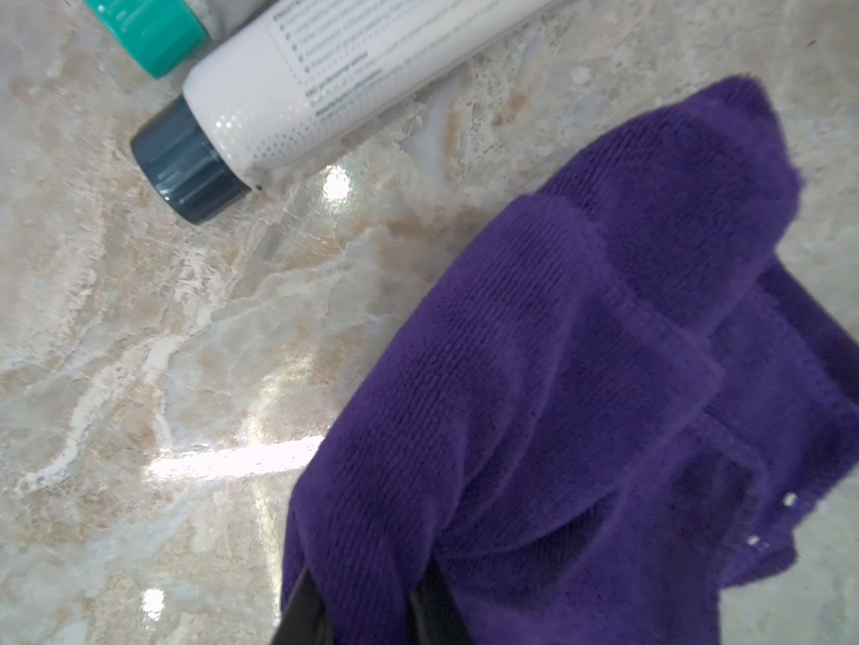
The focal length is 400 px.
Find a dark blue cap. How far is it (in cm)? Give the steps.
Position in the image: (187, 171)
Opposite edges: (154, 187), (212, 145)
Span in pixels = sqrt((212 - 154)**2 + (187 - 145)**2) = 72 px
Actual span ~ 1.9 cm
Depth = focal length * actual span / span in pixels = 400 * 1.9 / 72 = 10.6 cm
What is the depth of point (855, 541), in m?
0.156
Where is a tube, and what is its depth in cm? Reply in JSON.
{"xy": [372, 29], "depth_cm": 10.4}
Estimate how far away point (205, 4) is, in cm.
10.1
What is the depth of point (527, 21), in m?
0.118
